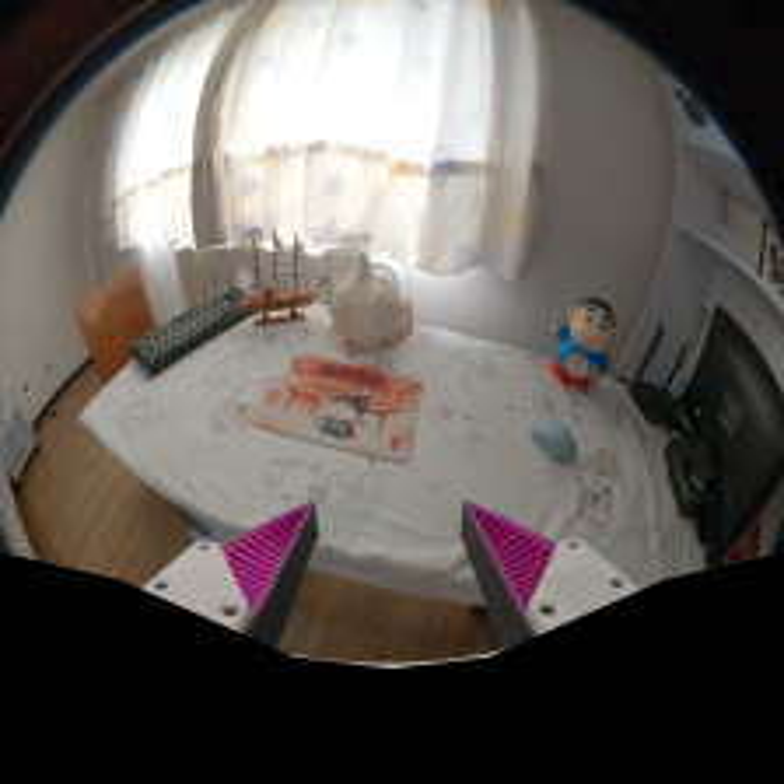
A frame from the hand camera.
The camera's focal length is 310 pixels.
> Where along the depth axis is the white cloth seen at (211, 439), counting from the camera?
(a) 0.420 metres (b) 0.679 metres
a
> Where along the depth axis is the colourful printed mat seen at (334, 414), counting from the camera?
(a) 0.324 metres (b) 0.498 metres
b
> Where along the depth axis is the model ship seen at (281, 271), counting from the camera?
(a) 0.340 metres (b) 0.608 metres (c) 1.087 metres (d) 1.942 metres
b
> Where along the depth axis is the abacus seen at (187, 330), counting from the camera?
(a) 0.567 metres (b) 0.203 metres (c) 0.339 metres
a
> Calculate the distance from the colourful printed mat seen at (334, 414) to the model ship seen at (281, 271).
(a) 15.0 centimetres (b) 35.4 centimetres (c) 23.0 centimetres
b
